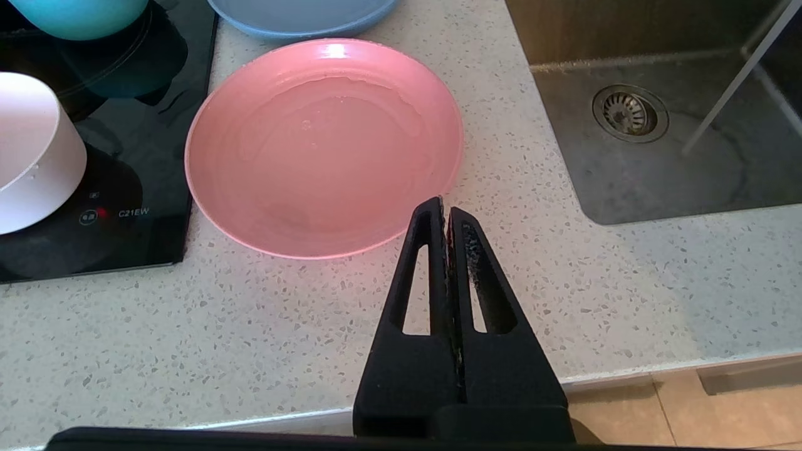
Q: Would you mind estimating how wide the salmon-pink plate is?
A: Maybe 20.3 centimeters.
